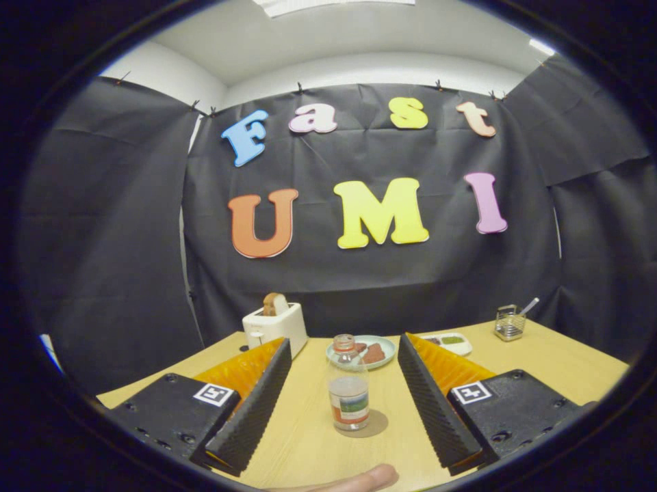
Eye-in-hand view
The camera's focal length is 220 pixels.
Depth of the small white dish at (448, 341) from the viewer in cm? Answer in a sentence.
Answer:
The small white dish at (448, 341) has a depth from the camera of 50.7 centimeters.
Between the bottle at (348, 383) and the small white dish at (448, 341), how far is it in cm? Answer in a sentence.
Answer:
A straight line from the small white dish at (448, 341) to the bottle at (348, 383) would be 41.9 centimeters long.
Is the pale round plate at (368, 349) less than 100 centimeters away from where the picture was taken?
Answer:
Yes
